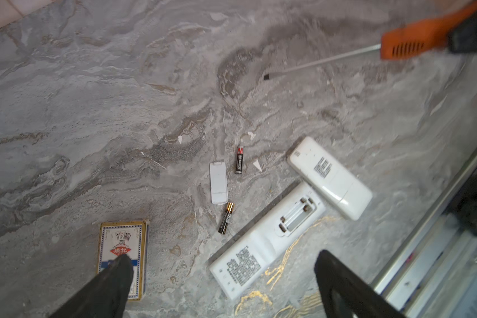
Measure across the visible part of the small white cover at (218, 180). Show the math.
Physical size ~ 6.1 cm
Edges: (217, 162), (220, 204)
Size in the image = sqrt((220 - 217)**2 + (204 - 162)**2) = 42 px
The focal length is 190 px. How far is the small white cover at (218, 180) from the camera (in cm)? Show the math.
Depth = focal length * physical size / size in the image = 190 * 6.1 / 42 = 27.6 cm
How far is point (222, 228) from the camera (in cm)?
26.7
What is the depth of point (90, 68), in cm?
33.5
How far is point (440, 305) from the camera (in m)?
0.263
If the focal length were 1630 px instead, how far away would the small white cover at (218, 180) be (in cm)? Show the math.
Depth = focal length * physical size / size in the image = 1630 * 6.1 / 42 = 236.7 cm
